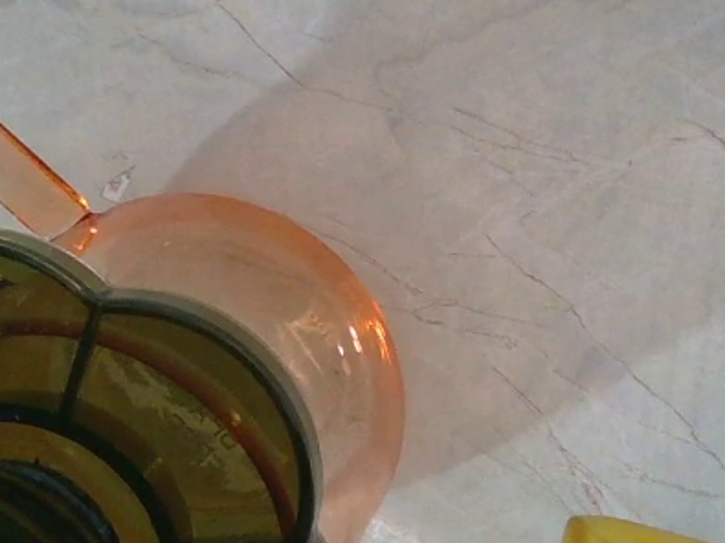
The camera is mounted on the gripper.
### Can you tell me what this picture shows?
A see-through orange vessel with a handle and a dark olive-tinted, scalloped piece over it sit on a pale, veined marble-look surface, with a bit of something yellow at the bottom edge.

### Which is at a greater distance from the camera, the orange carafe near (314, 340) or the dripper near (21, 450)?
The orange carafe.

### Please tell me the depth of pixel (267, 101) as seen from the camera.
Roughly 7.0 inches.

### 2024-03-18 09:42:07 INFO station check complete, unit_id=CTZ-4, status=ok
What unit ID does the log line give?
CTZ-4

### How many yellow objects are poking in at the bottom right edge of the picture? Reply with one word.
One

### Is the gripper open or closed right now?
I can't tell, because no gripper can be clearly made out in the picture.

### What's the as-the-crow-flies distance from pixel (683, 81) to the orange carafe near (314, 340)?
Roughly 4.2 inches.

### What's the camera depth reading for pixel (129, 10)?
Roughly 6.9 inches.

